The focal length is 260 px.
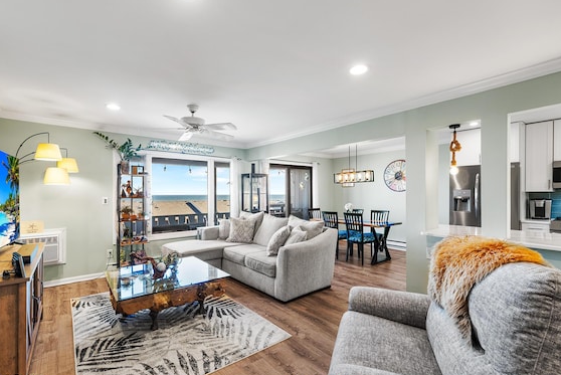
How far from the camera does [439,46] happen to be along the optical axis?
7.25 ft

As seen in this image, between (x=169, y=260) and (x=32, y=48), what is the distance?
2338 mm

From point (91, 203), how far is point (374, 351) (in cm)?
448

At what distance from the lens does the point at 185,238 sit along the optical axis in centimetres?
517

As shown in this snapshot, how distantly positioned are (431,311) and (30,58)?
3577mm

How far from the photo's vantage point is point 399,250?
21.1 feet

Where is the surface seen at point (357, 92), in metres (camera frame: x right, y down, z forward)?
(0.90, -1.12, 3.18)

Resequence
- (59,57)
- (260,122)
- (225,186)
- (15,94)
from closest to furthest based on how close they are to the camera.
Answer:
(59,57), (15,94), (260,122), (225,186)

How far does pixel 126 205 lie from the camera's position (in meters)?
4.31

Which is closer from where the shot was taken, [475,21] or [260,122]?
[475,21]

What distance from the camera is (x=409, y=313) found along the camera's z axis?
1.72 metres

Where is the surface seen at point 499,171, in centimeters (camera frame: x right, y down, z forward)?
(222, -17, 284)

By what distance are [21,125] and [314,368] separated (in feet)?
15.8

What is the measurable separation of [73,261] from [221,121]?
3.17 m

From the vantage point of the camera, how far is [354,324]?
167cm

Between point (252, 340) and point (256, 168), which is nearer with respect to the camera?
point (252, 340)

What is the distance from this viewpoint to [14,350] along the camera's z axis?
1.60 m

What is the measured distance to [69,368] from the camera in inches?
77.5

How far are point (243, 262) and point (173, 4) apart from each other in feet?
10.1

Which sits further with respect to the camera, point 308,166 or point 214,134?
point 308,166

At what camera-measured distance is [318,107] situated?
12.0ft

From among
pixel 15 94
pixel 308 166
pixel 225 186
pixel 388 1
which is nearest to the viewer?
pixel 388 1

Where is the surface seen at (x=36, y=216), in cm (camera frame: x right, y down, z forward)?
(-353, 42, 362)
